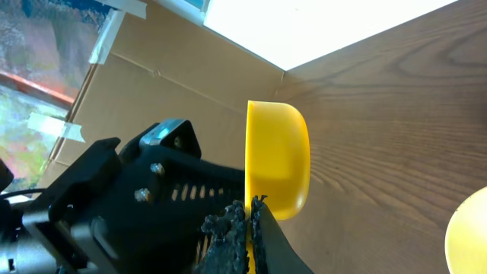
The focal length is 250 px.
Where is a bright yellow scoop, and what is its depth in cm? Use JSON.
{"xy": [278, 166], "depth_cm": 10.6}
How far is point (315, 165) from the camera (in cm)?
54.5
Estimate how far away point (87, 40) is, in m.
0.76
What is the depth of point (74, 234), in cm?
10.7
